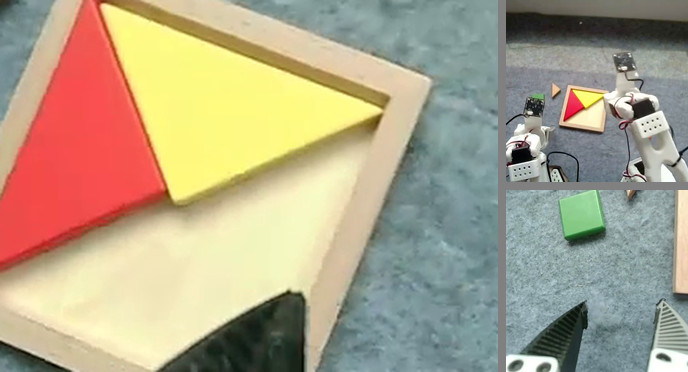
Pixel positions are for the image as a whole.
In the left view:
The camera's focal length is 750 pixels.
What's the camera's distance to the big red triangle at pixel (73, 149) in inches?
Answer:
9.4
dist pixel (289, 209) to the big red triangle at pixel (73, 149) in inches?
Answer:
2.7
Guess how far pixel (289, 209) is from the lens. Use inches.
Answer:
9.0
Pixel (322, 202) closer than 5 inches to the lens?
Answer:
no
distance from pixel (390, 175) to pixel (221, 346) in inches?
Answer:
4.6
